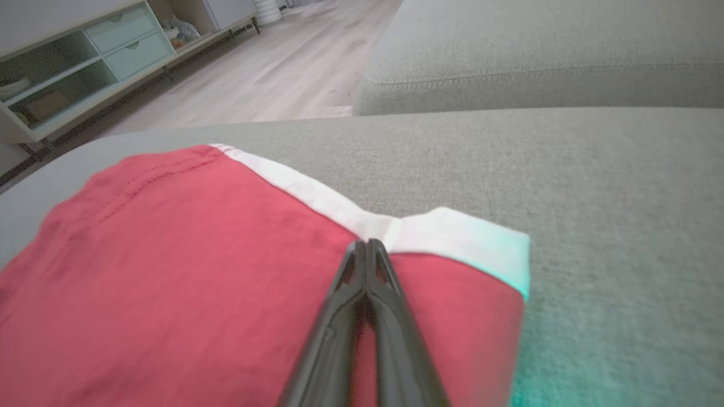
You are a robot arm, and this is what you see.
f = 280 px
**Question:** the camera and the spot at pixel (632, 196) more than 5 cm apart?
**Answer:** yep

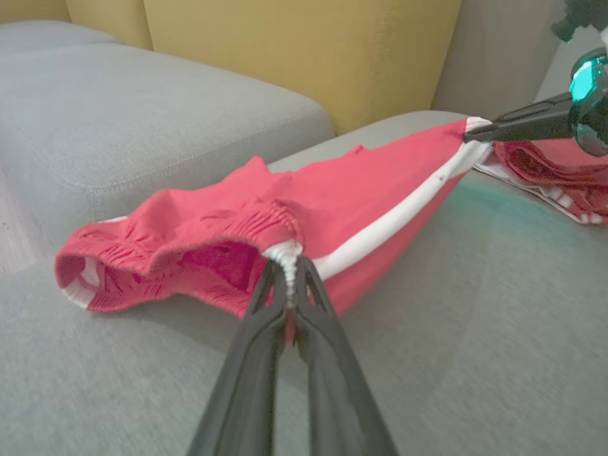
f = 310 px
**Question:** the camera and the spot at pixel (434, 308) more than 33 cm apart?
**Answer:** nope

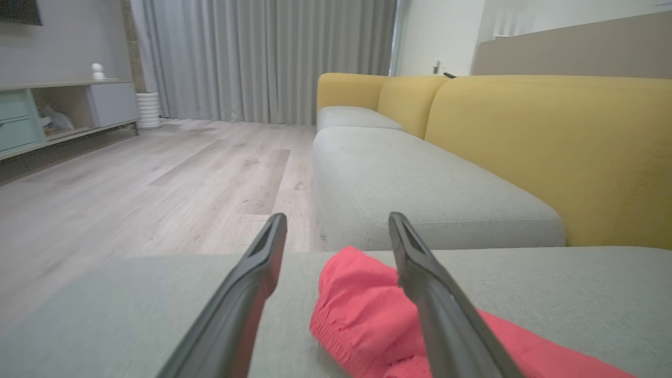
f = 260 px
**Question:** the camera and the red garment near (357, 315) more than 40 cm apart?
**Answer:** nope

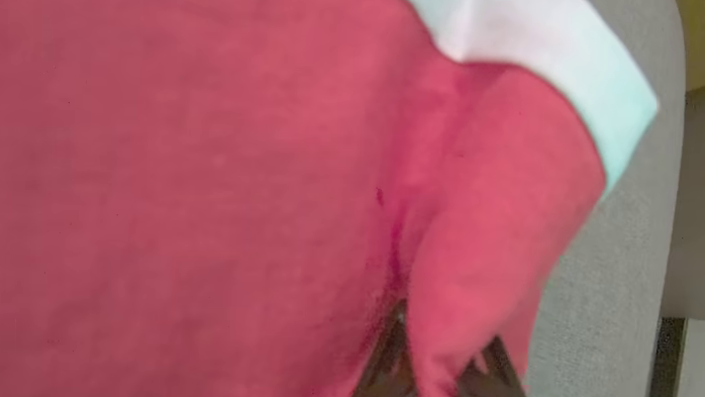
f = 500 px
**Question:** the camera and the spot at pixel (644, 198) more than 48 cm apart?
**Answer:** nope

